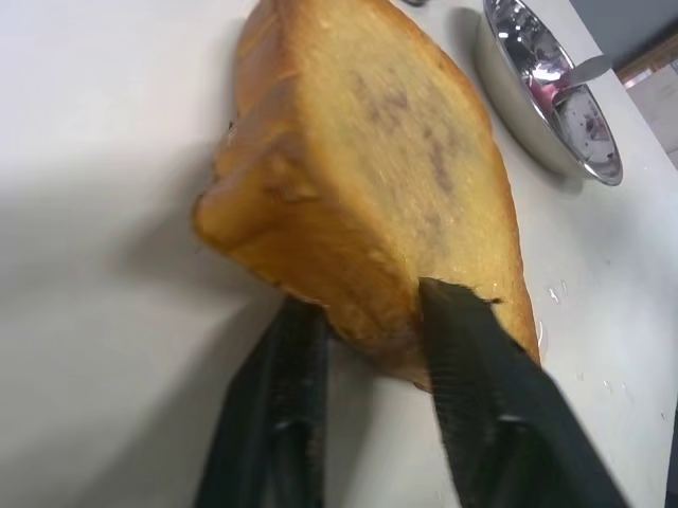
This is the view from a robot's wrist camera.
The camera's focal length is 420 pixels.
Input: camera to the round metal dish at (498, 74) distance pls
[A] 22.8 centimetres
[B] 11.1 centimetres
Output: [A]
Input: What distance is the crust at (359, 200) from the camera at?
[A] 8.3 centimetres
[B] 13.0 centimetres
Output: [A]
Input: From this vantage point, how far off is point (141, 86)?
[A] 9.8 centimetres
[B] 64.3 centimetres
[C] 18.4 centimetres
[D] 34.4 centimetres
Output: [A]
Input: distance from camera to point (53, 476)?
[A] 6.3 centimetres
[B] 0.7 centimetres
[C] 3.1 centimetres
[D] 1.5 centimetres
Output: [A]
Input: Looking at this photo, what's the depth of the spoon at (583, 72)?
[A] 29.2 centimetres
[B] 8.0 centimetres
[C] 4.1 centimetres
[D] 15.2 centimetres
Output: [A]
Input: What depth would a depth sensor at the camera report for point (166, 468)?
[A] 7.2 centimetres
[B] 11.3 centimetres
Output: [A]
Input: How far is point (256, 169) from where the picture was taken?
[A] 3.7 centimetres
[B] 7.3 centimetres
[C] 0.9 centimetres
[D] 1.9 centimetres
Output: [B]
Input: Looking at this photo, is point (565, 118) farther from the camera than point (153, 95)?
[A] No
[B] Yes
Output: [B]
